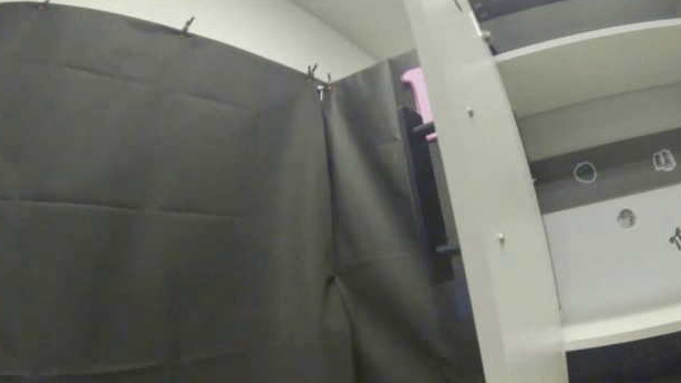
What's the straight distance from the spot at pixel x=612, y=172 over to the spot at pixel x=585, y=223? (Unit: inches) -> Approximately 5.6 in
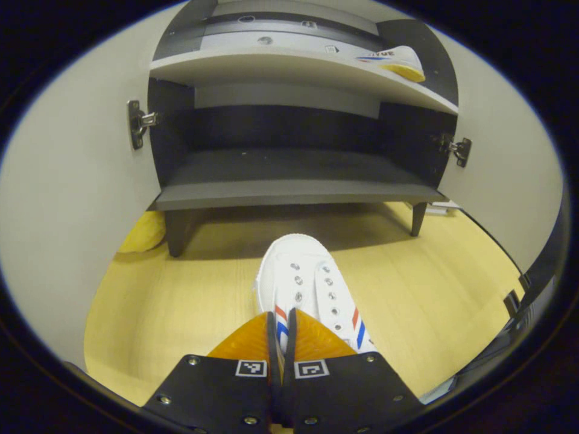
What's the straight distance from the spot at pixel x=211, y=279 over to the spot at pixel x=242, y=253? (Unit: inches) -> Approximately 2.7 in
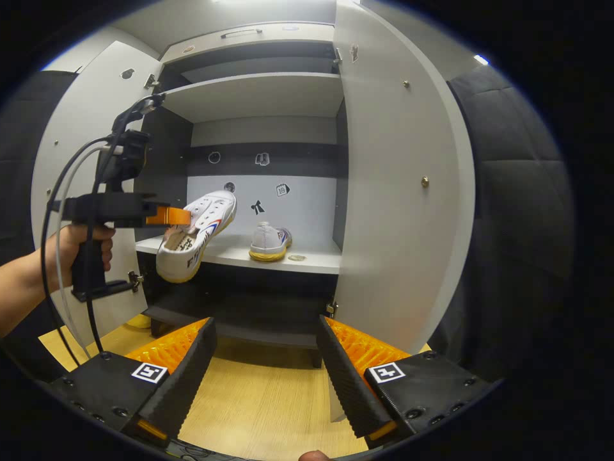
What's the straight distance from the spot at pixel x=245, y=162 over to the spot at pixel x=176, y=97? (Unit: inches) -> Approximately 12.6 in
